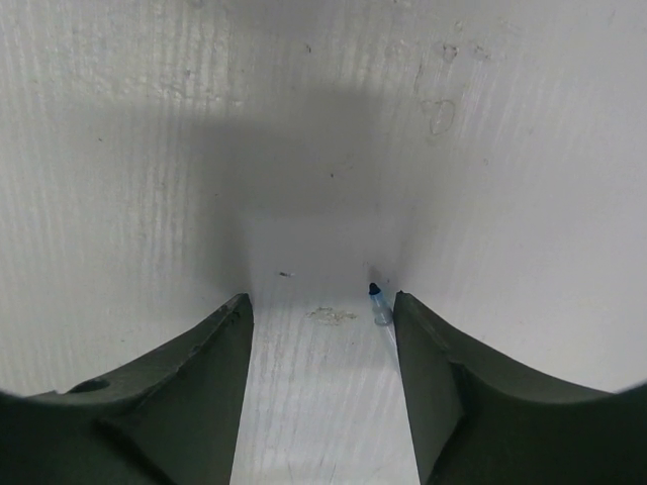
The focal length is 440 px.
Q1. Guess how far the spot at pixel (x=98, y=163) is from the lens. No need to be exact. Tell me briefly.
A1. Somewhere near 0.13 metres.

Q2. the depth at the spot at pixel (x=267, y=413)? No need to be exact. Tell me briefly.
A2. Close to 0.18 metres.

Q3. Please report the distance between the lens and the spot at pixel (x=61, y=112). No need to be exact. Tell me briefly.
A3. Approximately 0.13 metres.

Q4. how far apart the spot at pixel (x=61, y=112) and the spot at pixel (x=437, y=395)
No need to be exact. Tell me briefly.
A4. It comes to 0.13 metres.

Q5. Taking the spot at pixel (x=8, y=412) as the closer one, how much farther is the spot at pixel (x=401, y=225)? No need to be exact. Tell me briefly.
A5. Close to 0.11 metres.

